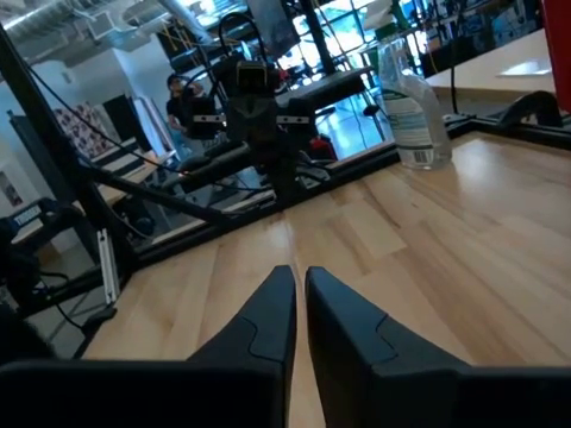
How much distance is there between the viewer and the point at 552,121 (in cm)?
61.5

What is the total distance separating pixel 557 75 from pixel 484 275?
34.5 cm

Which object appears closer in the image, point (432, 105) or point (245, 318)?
point (245, 318)

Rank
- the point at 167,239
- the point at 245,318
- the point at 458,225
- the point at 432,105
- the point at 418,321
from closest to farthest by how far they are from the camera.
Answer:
the point at 245,318, the point at 418,321, the point at 458,225, the point at 432,105, the point at 167,239

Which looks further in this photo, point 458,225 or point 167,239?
point 167,239

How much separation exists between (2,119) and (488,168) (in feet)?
16.241

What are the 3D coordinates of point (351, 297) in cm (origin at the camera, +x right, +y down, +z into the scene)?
(1.4, 1.8, 8.5)

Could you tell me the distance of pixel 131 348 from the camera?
510mm

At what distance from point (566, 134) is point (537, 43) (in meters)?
0.757

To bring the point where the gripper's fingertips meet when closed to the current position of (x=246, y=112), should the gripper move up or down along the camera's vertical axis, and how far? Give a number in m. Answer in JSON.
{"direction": "up", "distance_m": 0.164}

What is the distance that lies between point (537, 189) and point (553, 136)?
14.1 centimetres

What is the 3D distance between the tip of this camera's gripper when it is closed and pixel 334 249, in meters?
0.441

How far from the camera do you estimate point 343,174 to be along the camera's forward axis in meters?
0.771

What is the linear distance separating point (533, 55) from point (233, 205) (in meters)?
0.835

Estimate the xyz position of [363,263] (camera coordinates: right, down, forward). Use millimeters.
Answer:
(94, 60, 481)

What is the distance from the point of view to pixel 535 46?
109.6 cm

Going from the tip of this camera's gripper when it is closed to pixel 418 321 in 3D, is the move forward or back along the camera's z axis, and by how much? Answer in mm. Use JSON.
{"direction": "forward", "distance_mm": 247}

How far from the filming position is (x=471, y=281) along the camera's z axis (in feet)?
1.236

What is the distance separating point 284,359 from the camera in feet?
0.197

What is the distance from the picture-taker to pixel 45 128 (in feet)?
2.210

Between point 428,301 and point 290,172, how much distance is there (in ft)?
1.420

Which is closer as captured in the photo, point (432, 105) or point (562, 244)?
point (562, 244)

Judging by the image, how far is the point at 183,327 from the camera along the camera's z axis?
0.510 meters

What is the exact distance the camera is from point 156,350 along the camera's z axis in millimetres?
483

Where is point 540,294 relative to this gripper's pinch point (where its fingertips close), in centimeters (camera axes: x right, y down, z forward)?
(20.6, 4.7, 22.0)

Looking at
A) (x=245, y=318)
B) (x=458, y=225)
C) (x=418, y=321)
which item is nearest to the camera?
(x=245, y=318)

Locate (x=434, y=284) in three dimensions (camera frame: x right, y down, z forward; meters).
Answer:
(0.147, 0.070, 0.394)
